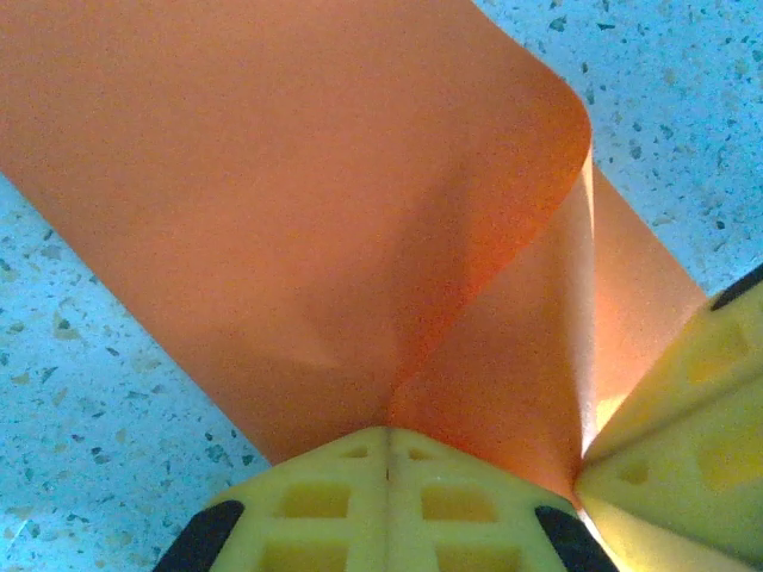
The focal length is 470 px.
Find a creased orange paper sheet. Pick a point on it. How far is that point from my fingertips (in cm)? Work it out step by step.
Where the fingertips would meet: pixel (387, 455), depth ≈ 9.3 cm
Creased orange paper sheet: pixel (332, 196), depth ≈ 9.6 cm
Ahead = object depth - fingertip depth = 9.6 - 9.3 = 0.3 cm
Right of the fingertips ≈ -1.2 cm
Down from the fingertips ≈ -5.3 cm
Distance = √(ahead² + right² + down²) = √(0.3² + (-1.2)² + (-5.3)²) = 5.4 cm
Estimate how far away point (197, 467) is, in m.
0.090
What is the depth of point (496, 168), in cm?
10.2
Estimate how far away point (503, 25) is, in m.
0.105
